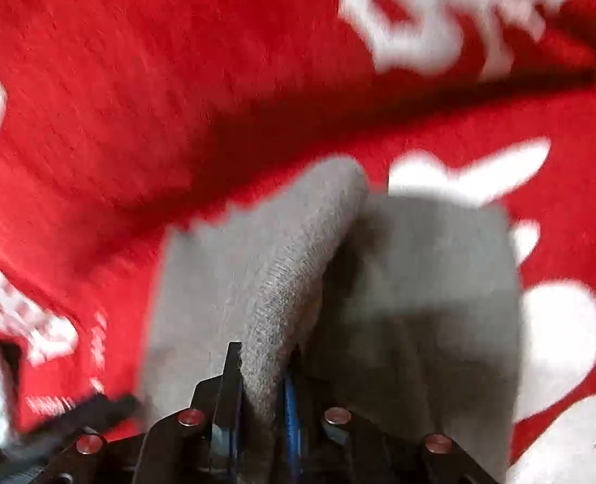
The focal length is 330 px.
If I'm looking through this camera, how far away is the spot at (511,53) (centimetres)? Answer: 15.1 centimetres
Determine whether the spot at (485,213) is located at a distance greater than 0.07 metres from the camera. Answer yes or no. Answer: yes
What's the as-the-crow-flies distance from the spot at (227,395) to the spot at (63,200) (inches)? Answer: 11.5 inches
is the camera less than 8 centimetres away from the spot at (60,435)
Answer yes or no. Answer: no
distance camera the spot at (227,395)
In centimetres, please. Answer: 8.1 centimetres
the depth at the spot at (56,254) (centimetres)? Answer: 35.0 centimetres
